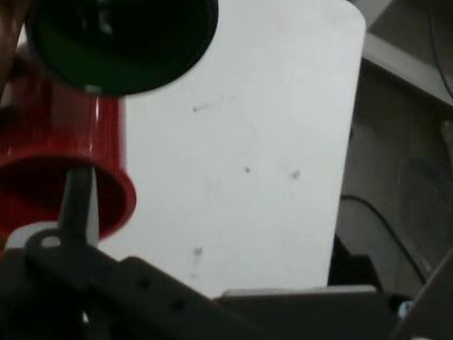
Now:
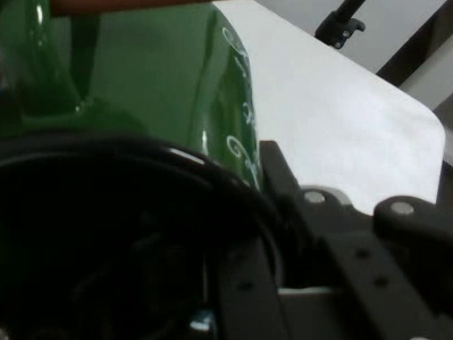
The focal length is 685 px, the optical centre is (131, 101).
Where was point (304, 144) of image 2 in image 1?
[255, 33]
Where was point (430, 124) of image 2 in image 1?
[353, 16]
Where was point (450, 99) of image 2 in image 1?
[382, 14]
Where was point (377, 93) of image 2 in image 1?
out of view
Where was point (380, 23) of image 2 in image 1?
out of view
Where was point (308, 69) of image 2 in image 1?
out of view
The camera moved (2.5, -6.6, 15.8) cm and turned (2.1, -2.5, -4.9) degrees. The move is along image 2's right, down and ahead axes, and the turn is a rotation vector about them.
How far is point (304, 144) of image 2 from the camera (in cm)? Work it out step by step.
In image 1: (255, 33)
Lens distortion: small
With the camera's turn undone = (255, 33) rotated by (-2.1, 2.5, 4.9) degrees = (290, 70)
Shift in y = 70 - 144 = -74 px
Pixels from centre = 70 - 101 = -31 px
Depth = (focal length × move down - pixels from centre × move ahead) / shift = (685 × (-6.6) - (-31) × 15.8) / (-74) = (-4521 - (-489.8)) / (-74) = -4031.2 / (-74) = 54.5 cm
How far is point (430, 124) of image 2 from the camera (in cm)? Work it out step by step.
In image 1: (353, 16)
Lens distortion: small
With the camera's turn undone = (353, 16) rotated by (-2.1, 2.5, 4.9) degrees = (391, 61)
Shift in y = 61 - 124 = -63 px
Pixels from centre = 61 - 101 = -40 px
Depth = (focal length × move down - pixels from centre × move ahead) / shift = (685 × (-6.6) - (-40) × 15.8) / (-63) = (-4521 - (-632)) / (-63) = -3889 / (-63) = 61.7 cm
